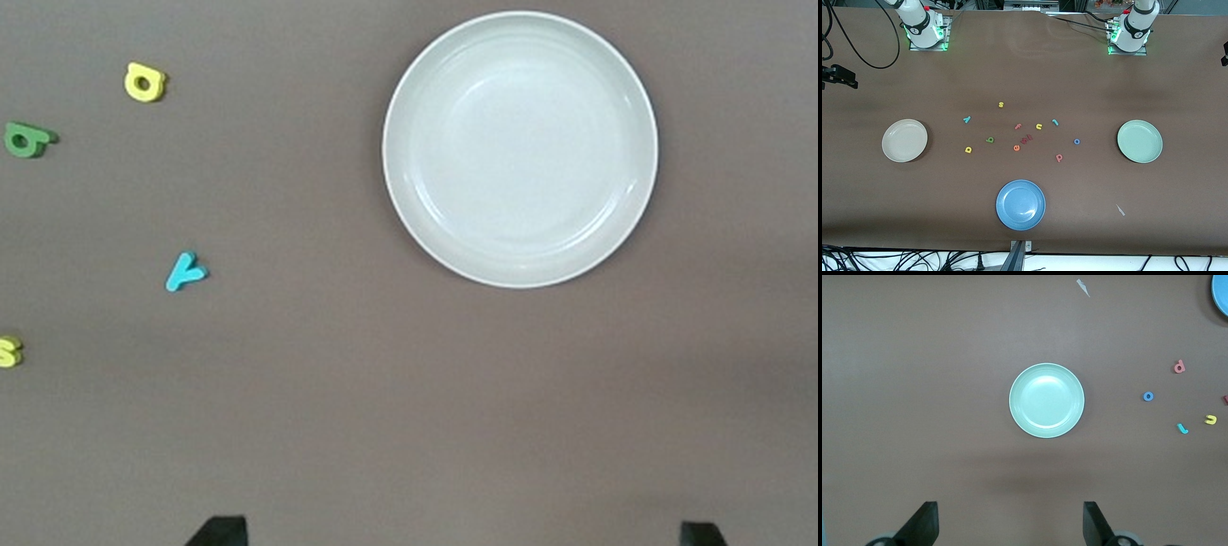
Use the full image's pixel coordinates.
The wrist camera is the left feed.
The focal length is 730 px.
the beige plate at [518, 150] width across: 19.8 centimetres.
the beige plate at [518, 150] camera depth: 54.4 centimetres.
